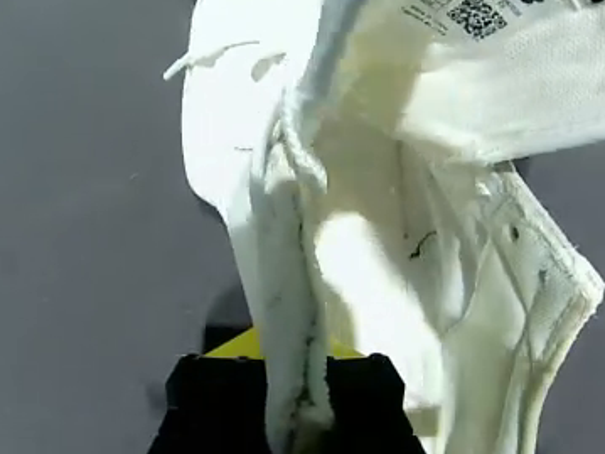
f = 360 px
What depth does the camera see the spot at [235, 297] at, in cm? Its depth is about 18.0 cm.
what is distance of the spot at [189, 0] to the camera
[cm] That's 20.9 cm.
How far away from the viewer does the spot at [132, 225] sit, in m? Its depth is about 0.187 m.
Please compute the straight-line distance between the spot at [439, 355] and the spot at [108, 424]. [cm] Roughly 20.0 cm.
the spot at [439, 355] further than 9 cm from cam yes
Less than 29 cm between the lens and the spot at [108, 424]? yes
